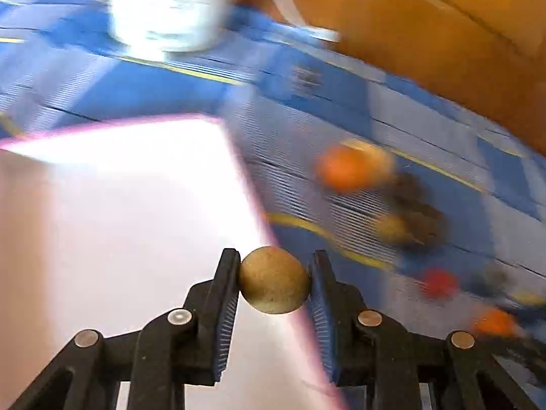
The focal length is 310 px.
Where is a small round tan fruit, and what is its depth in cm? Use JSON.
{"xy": [274, 280], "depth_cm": 10.0}
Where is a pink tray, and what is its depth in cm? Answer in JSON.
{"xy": [98, 229], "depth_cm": 18.7}
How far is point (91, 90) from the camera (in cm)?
27.6
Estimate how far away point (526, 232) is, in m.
0.331
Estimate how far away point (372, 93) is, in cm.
42.2
